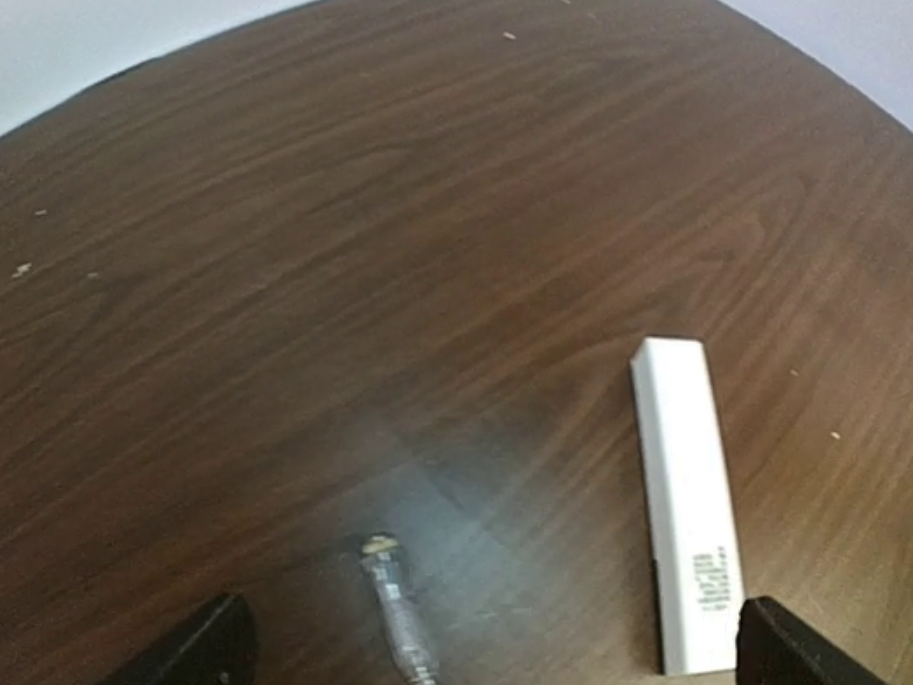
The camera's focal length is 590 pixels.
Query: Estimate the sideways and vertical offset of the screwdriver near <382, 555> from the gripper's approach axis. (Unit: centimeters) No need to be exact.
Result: Move 4 cm left and 8 cm down.
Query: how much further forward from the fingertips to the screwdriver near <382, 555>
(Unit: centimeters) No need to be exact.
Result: About 10 cm along the axis.
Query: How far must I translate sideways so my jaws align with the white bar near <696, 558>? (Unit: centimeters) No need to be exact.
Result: It comes to 8 cm right.
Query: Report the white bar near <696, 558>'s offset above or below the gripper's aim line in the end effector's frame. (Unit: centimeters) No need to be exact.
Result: Move the gripper 8 cm down.
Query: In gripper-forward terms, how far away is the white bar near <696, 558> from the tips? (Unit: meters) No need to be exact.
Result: Roughly 0.09 m.
